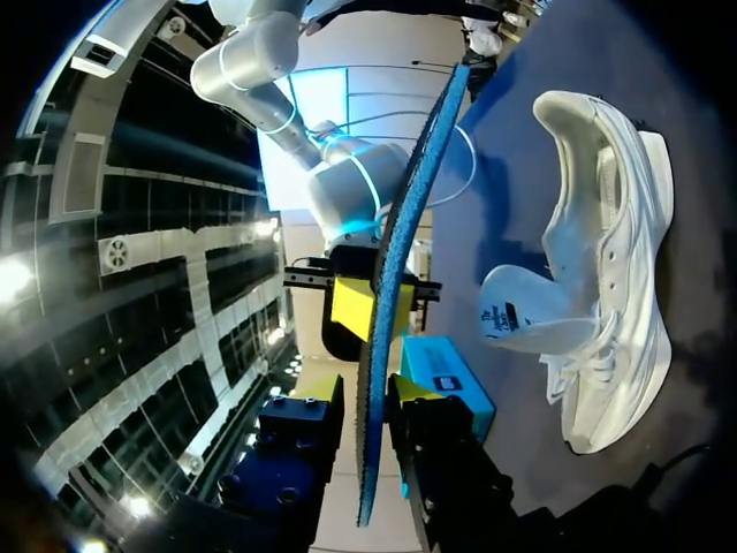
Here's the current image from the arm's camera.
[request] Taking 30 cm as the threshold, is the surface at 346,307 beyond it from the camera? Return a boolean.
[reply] False
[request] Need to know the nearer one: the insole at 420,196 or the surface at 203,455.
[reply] The insole at 420,196.
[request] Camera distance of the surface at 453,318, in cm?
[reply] Approx. 66.3 cm.
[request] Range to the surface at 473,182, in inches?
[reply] Approx. 20.0 in.
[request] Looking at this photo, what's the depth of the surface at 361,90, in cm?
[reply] Approx. 167.5 cm.
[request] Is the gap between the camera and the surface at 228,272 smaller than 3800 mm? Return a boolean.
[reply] False
